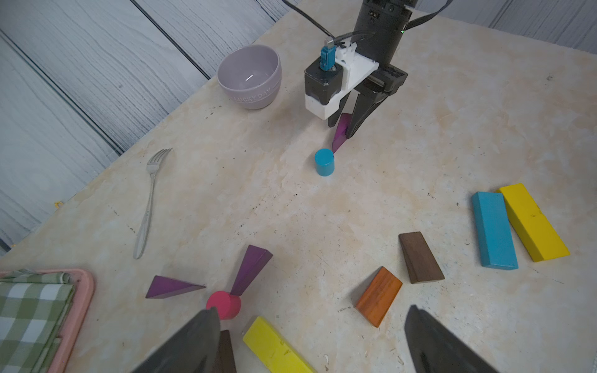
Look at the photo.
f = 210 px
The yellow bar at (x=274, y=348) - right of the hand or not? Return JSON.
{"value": false}
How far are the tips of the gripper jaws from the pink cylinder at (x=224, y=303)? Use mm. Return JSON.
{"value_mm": 181}
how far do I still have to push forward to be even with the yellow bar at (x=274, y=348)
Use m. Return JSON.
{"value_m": 0.071}
